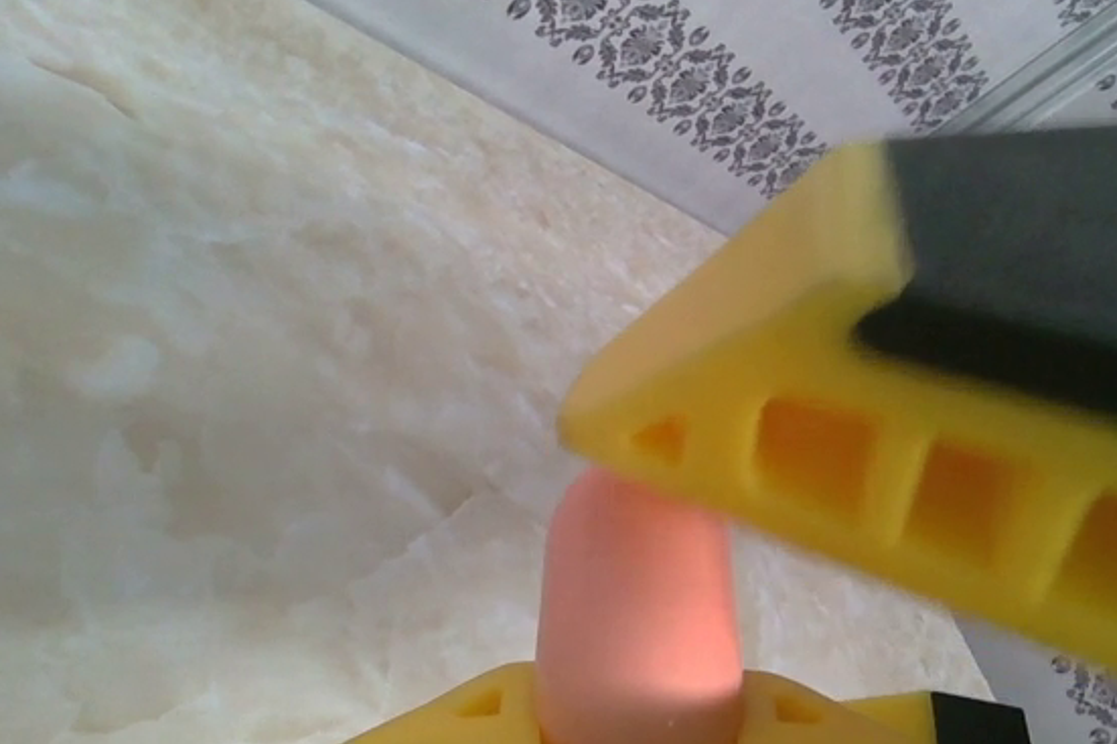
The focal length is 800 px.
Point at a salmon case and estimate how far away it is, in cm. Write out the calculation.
Pixel: (637, 582)
Opposite edges: (536, 673), (742, 673)
Apparent size = 742 - 536 = 206 px
Actual size ≈ 2.0 cm
Distance = focal length × actual size / apparent size = 800 × 2.0 / 206 = 7.8 cm
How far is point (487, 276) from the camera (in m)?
0.37
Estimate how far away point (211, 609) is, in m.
0.20
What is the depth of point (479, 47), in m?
0.47
